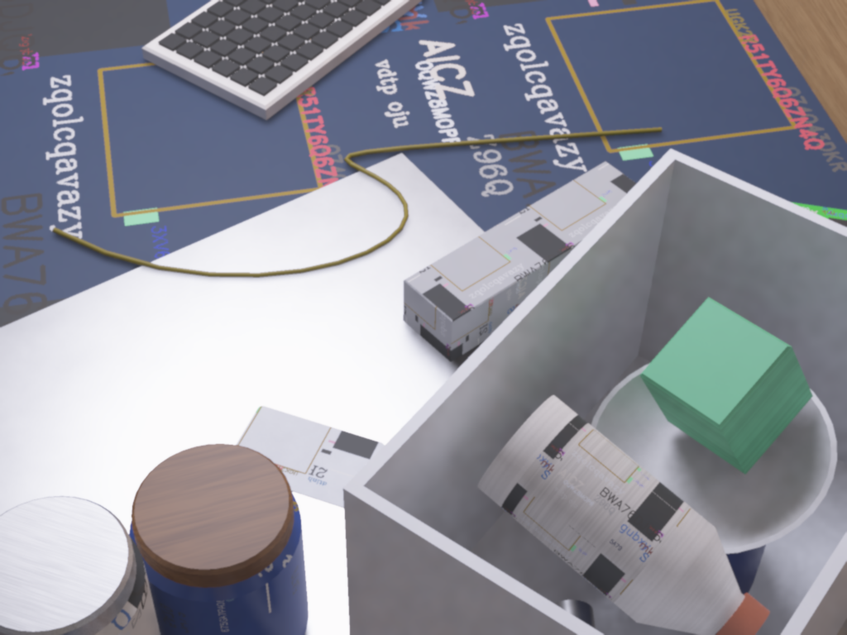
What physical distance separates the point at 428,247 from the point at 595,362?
18.9cm

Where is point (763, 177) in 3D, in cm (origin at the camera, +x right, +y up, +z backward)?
(25.3, 10.5, -105.5)

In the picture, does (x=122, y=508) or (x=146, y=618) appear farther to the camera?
(x=122, y=508)

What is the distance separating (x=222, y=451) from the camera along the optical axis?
2.394 ft

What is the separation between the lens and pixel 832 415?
2.783 feet

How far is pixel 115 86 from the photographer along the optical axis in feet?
3.67

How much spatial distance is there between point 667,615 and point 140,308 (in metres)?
0.45

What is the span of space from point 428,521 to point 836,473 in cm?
27.8

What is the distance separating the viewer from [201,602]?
69.2 centimetres

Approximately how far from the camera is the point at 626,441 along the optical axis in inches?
29.93

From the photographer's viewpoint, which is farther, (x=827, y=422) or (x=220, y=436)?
(x=220, y=436)

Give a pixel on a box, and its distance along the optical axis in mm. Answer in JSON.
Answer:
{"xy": [505, 264], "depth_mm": 928}

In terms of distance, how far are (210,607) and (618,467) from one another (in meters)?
0.21

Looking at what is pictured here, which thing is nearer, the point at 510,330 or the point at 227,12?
the point at 510,330

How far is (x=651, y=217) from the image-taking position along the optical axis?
0.81m

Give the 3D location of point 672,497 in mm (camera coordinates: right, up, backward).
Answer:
(117, -84, -663)

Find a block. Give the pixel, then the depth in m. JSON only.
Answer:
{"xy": [728, 384], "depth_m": 0.695}

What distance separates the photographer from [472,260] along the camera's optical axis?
0.93 m

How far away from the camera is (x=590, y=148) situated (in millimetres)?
1075
